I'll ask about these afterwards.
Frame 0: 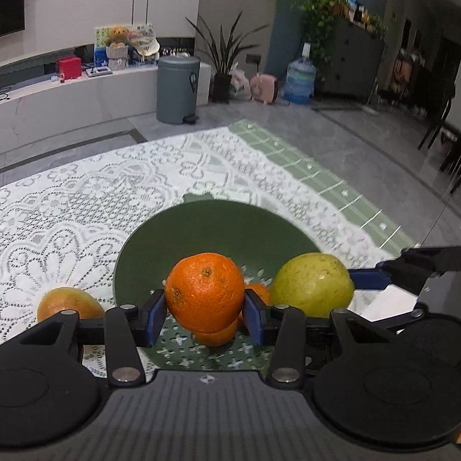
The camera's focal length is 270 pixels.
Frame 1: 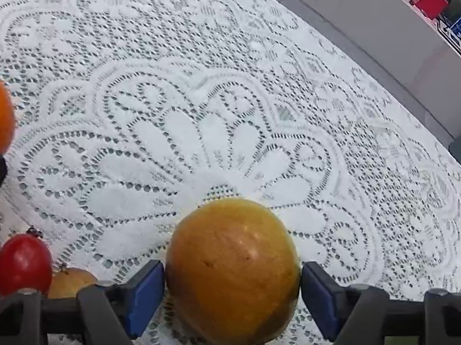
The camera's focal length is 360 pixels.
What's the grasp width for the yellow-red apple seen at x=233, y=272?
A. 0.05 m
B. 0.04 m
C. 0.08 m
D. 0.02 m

A

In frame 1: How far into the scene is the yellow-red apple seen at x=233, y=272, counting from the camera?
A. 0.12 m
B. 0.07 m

A

